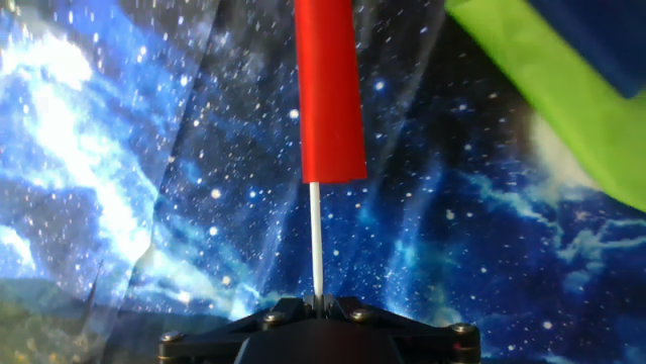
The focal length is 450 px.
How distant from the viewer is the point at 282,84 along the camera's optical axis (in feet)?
1.426

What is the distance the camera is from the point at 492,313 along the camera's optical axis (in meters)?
0.438

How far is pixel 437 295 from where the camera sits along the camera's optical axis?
439mm

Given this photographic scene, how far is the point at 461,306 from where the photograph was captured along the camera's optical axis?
1.440ft

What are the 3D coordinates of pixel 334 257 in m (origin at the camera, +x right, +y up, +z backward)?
(0.009, -0.078, -0.448)

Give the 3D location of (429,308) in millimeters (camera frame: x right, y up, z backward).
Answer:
(100, -126, -441)

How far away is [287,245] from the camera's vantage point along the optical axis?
454 millimetres

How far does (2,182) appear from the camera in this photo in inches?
18.82

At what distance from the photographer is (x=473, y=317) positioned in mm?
439

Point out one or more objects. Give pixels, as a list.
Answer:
- red flag (328,91)

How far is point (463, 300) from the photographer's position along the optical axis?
438mm
